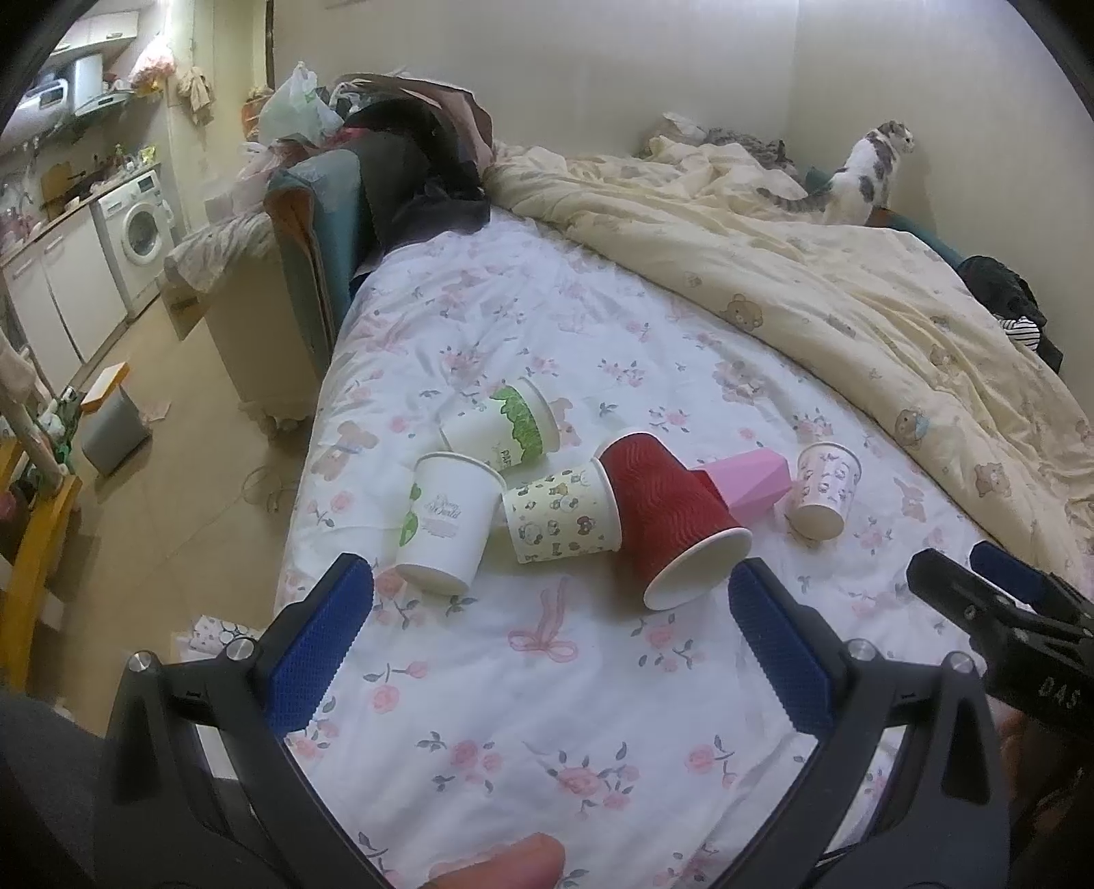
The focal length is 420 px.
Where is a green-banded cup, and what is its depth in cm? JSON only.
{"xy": [503, 428], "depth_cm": 31.9}
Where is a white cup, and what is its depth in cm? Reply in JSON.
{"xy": [448, 524], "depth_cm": 25.4}
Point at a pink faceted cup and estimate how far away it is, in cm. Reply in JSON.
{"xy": [749, 483], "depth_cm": 30.5}
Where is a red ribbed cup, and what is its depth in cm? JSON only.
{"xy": [674, 520], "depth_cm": 25.7}
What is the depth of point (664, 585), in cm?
25.8
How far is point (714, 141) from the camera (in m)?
1.184
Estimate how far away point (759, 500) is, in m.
0.305
